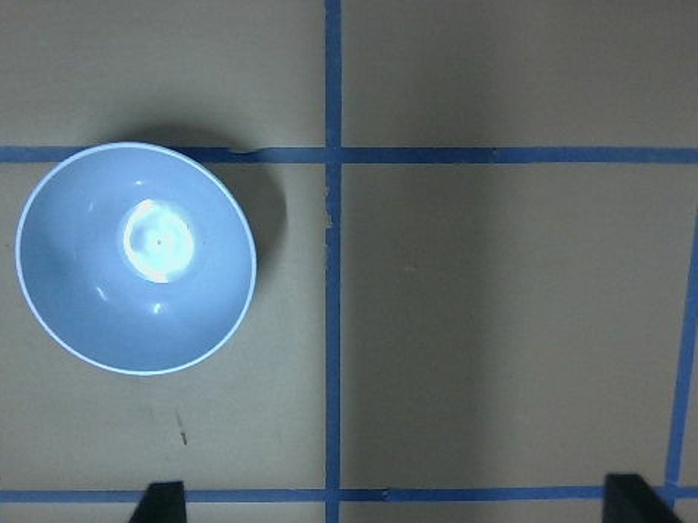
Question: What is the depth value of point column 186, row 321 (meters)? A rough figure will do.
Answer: Looks like 0.43 metres.

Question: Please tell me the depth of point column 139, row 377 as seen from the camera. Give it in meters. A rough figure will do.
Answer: Roughly 0.46 metres from the viewpoint.

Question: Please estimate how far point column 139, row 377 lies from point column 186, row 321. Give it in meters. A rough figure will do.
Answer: About 0.07 metres, straight-line.

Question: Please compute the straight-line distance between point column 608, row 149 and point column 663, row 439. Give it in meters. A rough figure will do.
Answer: Around 0.21 metres.

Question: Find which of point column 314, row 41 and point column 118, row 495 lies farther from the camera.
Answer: It's point column 118, row 495.

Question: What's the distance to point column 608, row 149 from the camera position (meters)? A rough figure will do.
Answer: The depth is 0.43 metres.

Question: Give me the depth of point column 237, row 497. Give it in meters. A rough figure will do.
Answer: I'd say 0.49 metres.

